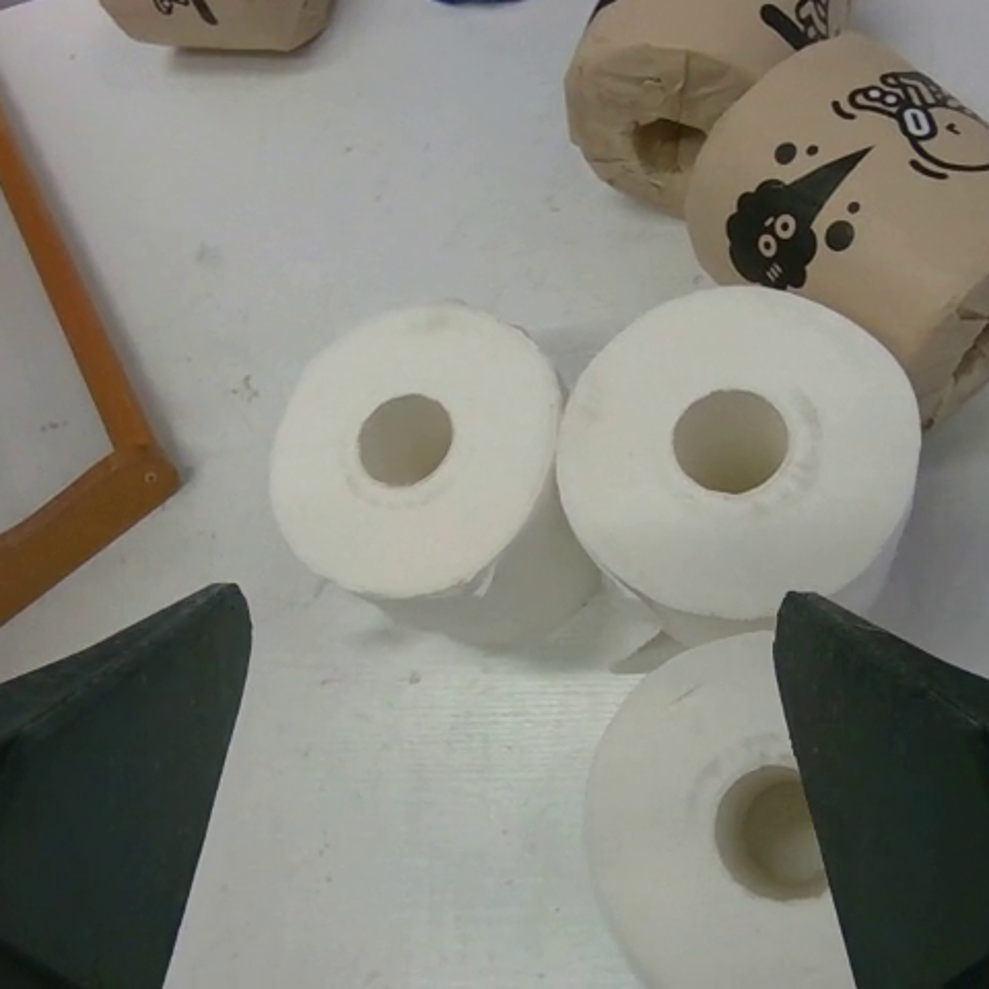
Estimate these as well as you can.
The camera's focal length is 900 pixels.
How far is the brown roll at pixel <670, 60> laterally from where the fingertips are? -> right 5.7cm
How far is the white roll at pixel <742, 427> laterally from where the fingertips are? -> right 7.3cm
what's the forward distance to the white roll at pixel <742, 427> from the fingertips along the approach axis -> 11.9cm
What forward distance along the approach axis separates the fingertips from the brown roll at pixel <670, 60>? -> 25.7cm
